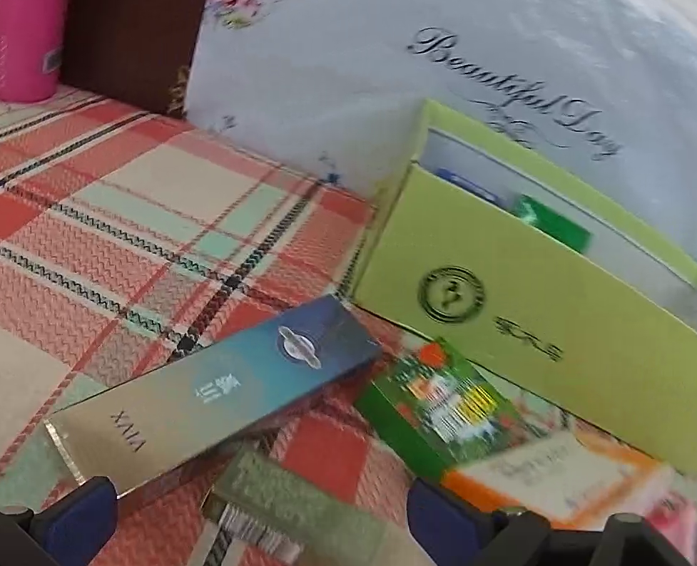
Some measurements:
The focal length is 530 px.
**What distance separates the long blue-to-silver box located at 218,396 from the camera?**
18.8 cm

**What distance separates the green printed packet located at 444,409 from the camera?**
23.1 cm

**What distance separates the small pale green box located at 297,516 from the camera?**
16.2 cm

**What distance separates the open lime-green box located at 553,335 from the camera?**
27.2 cm

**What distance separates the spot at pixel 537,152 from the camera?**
38.0 cm

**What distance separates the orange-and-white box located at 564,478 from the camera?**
19.6 cm

